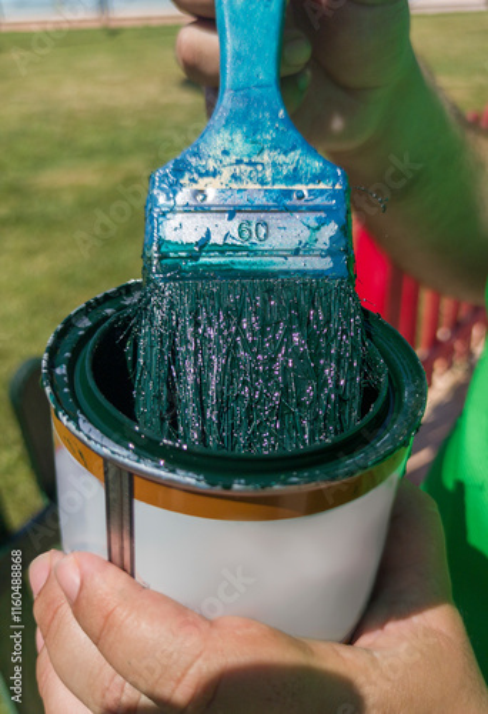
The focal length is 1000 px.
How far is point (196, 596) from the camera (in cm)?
27.5
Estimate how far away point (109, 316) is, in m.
0.323
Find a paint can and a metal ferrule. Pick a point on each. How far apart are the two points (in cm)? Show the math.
Paint can: pixel (226, 499), depth ≈ 25.9 cm
Metal ferrule: pixel (247, 233), depth ≈ 30.2 cm
Gap in the image plane ≈ 7.4 cm
Depth gap = 30.2 − 25.9 = 4.3 cm
Total distance = √(gap in the image plane² + depth gap²) = √(7.4² + 4.3²) = 8.6 cm
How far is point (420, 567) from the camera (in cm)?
31.9
